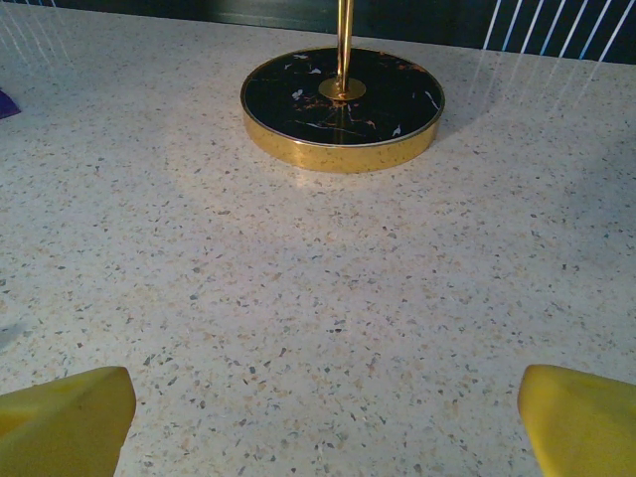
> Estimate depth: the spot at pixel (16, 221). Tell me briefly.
About 0.23 m from the camera.
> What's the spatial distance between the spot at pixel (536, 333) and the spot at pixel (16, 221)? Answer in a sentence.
My estimate is 0.29 m.
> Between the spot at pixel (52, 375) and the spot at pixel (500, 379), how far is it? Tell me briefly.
Somewhere around 0.20 m.
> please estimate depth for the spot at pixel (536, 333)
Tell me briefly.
Somewhere near 0.18 m.
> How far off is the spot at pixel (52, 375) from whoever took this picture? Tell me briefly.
Maybe 0.17 m.
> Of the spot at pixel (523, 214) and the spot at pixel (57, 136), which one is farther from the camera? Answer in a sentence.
The spot at pixel (57, 136) is more distant.
